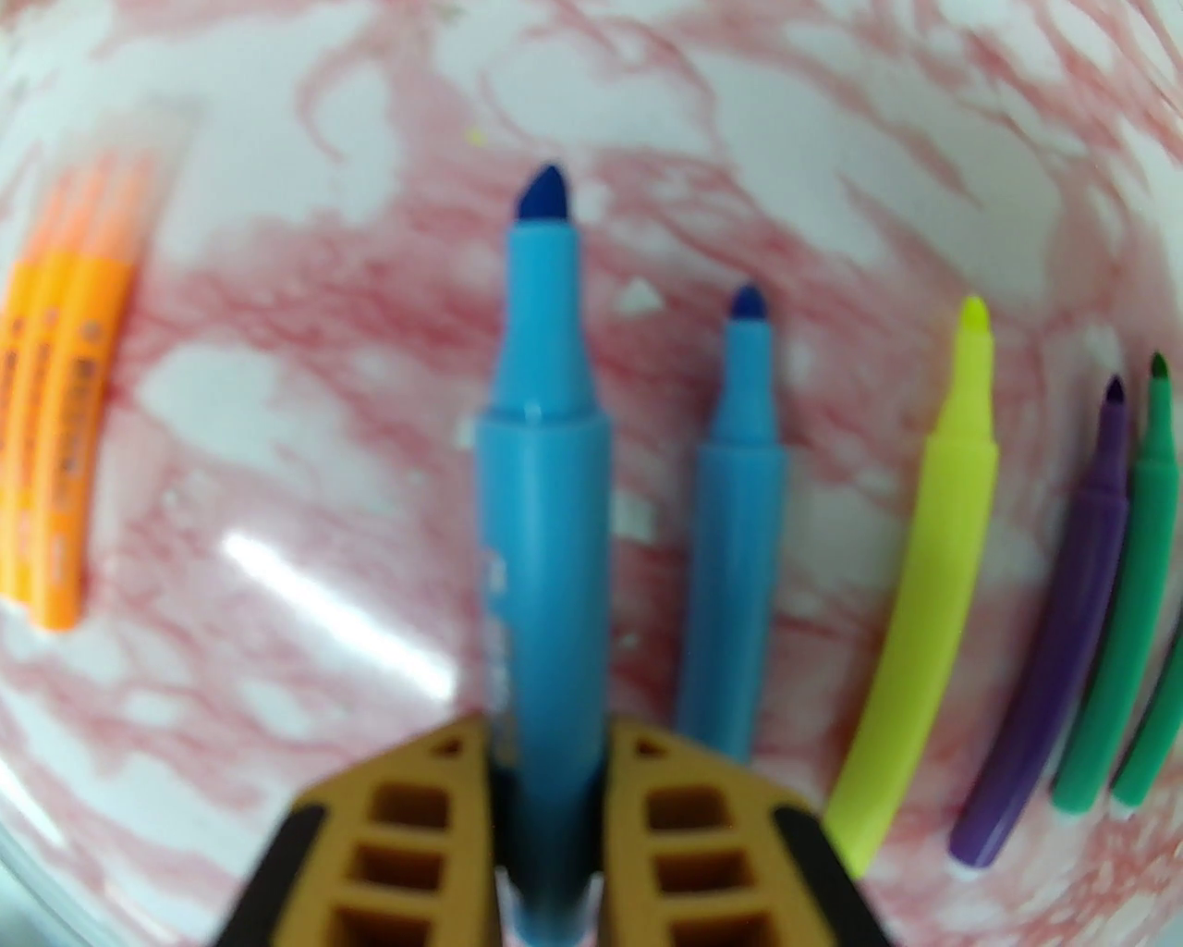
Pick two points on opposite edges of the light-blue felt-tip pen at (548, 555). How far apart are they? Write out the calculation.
True span ≈ 1.3 cm
Endpoints: (483, 555), (609, 555)
Apparent span = 609 - 483 = 126 px
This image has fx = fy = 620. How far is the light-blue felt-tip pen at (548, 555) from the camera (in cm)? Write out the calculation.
Depth = focal length · true span / apparent span = 620 · 1.3 / 126 = 6.4 cm
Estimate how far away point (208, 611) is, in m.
0.11
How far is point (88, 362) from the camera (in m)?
0.10
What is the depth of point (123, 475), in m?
0.12
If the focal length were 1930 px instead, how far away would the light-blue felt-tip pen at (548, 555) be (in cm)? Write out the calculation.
Depth = focal length · true span / apparent span = 1930 · 1.3 / 126 = 19.9 cm
